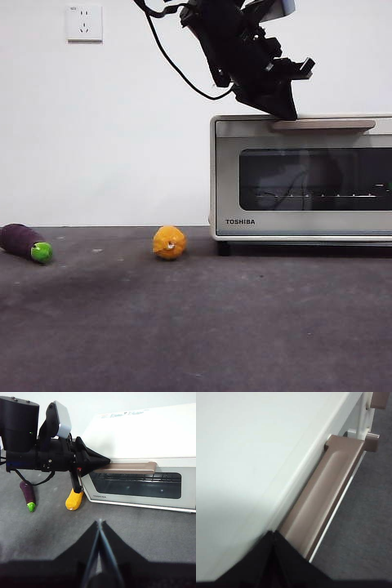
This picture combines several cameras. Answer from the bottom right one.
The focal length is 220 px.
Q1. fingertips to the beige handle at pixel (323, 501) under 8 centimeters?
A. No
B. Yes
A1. B

